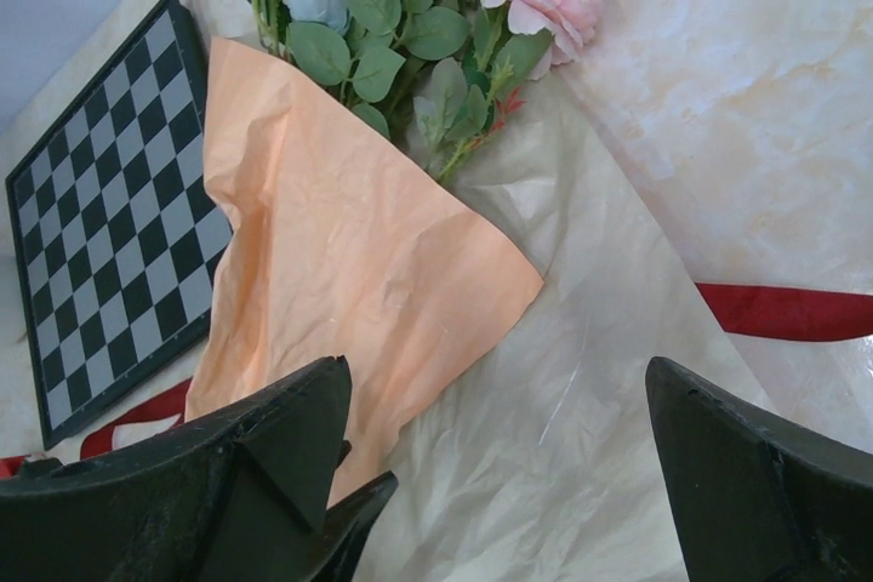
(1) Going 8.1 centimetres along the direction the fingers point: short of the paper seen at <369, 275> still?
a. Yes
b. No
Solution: a
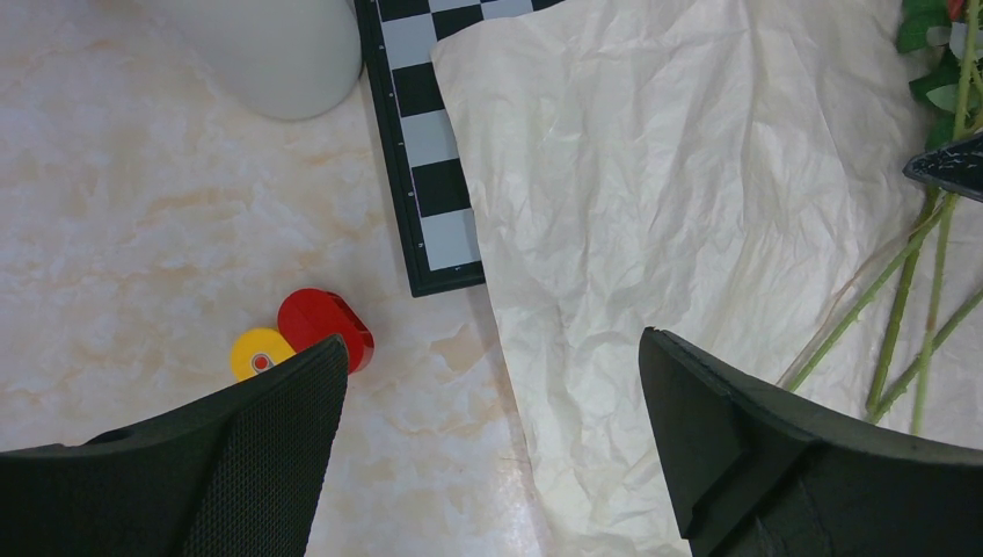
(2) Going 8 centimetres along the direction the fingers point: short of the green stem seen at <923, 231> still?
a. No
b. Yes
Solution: b
